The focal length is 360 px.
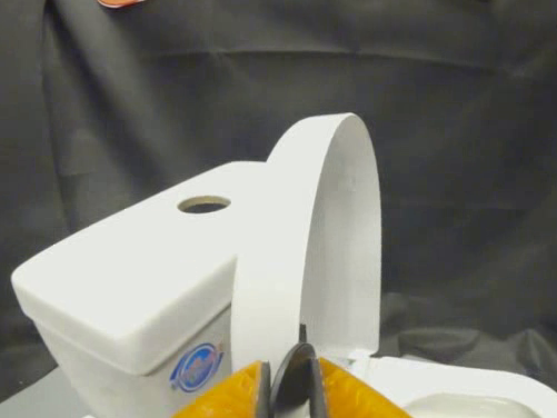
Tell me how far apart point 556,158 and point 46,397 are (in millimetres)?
1543

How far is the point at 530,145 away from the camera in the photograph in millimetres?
644

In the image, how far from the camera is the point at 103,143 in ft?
3.016

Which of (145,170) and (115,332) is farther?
(145,170)

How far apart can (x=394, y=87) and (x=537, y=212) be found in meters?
0.489

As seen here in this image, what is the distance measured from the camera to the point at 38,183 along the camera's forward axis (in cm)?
87.0

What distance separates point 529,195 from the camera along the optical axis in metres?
0.695

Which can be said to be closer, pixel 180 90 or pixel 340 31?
pixel 340 31

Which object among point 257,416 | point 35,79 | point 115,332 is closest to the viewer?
point 257,416

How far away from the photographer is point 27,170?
0.824 metres

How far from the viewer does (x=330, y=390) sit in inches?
4.27

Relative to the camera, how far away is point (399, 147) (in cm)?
75.2

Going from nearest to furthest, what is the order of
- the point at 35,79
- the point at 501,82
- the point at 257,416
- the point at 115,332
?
the point at 257,416
the point at 115,332
the point at 501,82
the point at 35,79

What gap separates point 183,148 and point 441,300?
0.849 meters

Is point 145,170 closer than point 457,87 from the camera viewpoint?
No

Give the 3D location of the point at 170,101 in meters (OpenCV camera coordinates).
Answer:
(-0.277, -0.316, 0.851)

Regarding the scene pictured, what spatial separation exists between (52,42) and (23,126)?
0.919 ft

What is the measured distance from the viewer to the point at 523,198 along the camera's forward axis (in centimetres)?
70.4

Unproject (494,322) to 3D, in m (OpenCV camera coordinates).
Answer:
(0.626, 0.377, 0.854)

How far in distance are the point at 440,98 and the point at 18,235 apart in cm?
117.1

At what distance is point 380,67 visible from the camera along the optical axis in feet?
2.231

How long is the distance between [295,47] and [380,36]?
187 mm

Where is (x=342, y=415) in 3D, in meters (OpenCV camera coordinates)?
(0.019, 0.073, 0.092)
